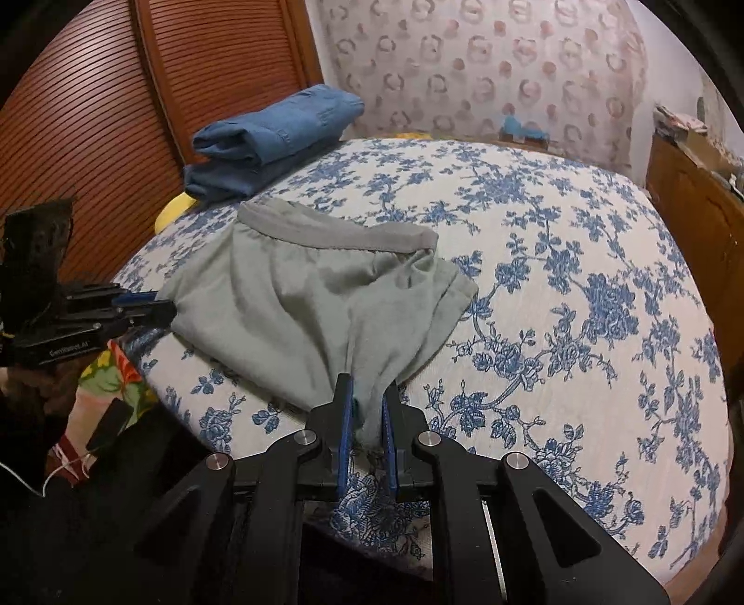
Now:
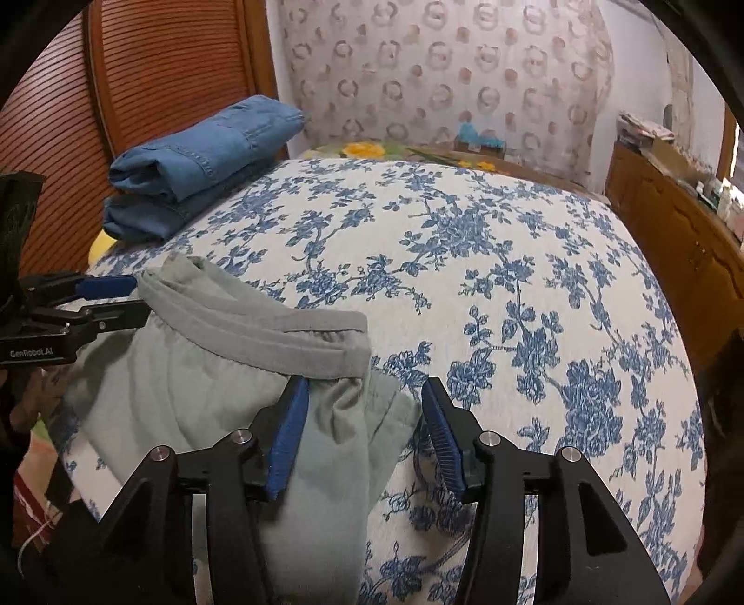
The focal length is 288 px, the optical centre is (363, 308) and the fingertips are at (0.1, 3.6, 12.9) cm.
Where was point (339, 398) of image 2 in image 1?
[416, 261]
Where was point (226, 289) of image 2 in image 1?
[318, 220]
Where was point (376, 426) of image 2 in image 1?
[442, 292]
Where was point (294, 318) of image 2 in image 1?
[377, 228]
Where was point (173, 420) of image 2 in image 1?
[275, 299]
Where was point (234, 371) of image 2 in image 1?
[331, 254]
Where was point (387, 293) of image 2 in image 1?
[447, 222]
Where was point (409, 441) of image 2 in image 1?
[468, 307]
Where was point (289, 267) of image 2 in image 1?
[368, 208]
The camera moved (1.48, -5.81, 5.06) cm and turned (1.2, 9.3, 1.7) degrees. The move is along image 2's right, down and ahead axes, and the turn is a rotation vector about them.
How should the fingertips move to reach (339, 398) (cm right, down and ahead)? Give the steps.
Match in image 1: (416, 261)
Lens distortion: small
Without the rotation = (416, 261) rotated by (-1.2, -9.3, -1.7) degrees = (367, 267)
Shift in y = 267 − 398 = -131 px
Pixels from centre = 267 − 308 = -41 px
Depth = (focal length × move down − pixels from centre × move ahead) ÷ shift = (288 × (-5.81) − (-41) × 5.06) ÷ (-131) = (-1673.28 − (-207.46)) ÷ (-131) = -1465.82 ÷ (-131) = 11.2 cm
Right of the camera ≈ -1.0 cm
Down from the camera ≈ 3.6 cm
Offset = (right, down, depth) − fingertips = (-1.0, 3.6, 11.2) − (0.1, 3.6, 12.9) = (-1.1, 0.0, -1.7) cm
Would closing now pinch that exact spot? yes
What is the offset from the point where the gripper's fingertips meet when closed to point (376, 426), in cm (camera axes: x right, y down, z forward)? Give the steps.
Match in image 1: (442, 292)
Lens distortion: small
Without the rotation = (442, 292) rotated by (-1.2, -9.3, -1.7) degrees = (393, 297)
Shift in y = 297 − 426 = -129 px
Pixels from centre = 297 − 308 = -11 px
Depth = (focal length × move down − pixels from centre × move ahead) ÷ shift = (288 × (-5.81) − (-11) × 5.06) ÷ (-129) = (-1673.28 − (-55.66)) ÷ (-129) = -1617.62 ÷ (-129) = 12.5 cm
Right of the camera ≈ 0.6 cm
Down from the camera ≈ 5.5 cm
Offset = (right, down, depth) − fingertips = (0.6, 5.5, 12.5) − (0.1, 3.6, 12.9) = (0.5, 1.9, -0.4) cm
Would closing now pinch that exact spot? maybe
